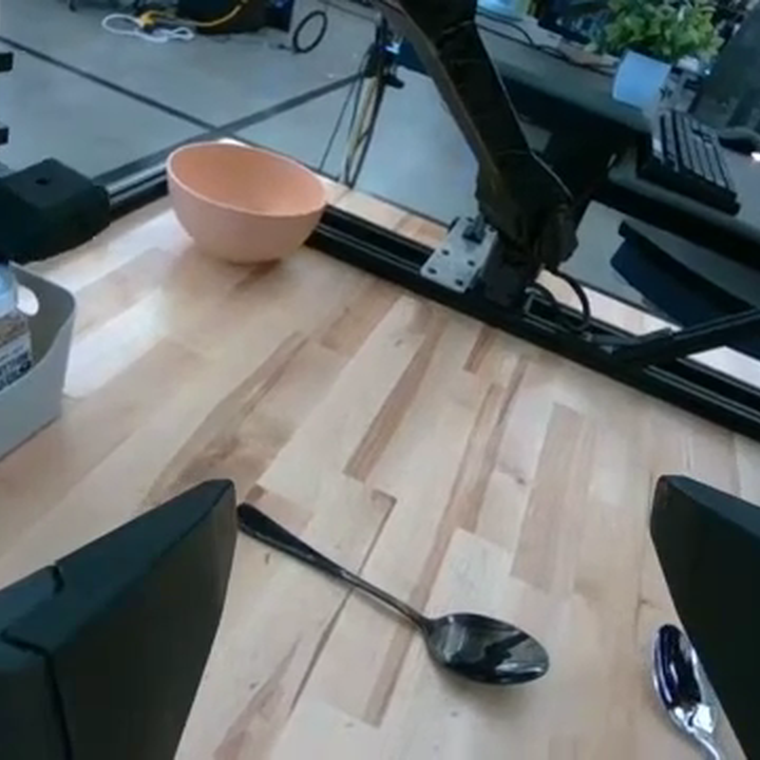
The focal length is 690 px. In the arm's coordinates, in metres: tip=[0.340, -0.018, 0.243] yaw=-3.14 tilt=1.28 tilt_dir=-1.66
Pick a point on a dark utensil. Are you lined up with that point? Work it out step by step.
Dark utensil: at (486, 651)
Spot straight below the gripper: below the image
Error right in the image ~ 0.114 m
Error up in the image ~ 0.134 m
Image right, in the arm's axes = (cos(yaw), sin(yaw)) = (cos(-3.14), sin(-3.14)) = (-1.000, -0.002)
Image up, in the arm's axes = (-sin(yaw), cos(yaw)) = (0.002, -1.000)
Move = error right * image right + error up * image up = 0.114 * (-1.000, -0.002) + 0.134 * (0.002, -1.000) = (-0.114, -0.134) m
Target = tip + move = (0.340, -0.018) + (-0.114, -0.134) = (0.226, -0.152) m
Length of the move = sqrt((-0.114)**2 + (-0.134)**2) = 0.176 m
Lined up (within 0.02 m)? 0.176 >= 0.02, so no
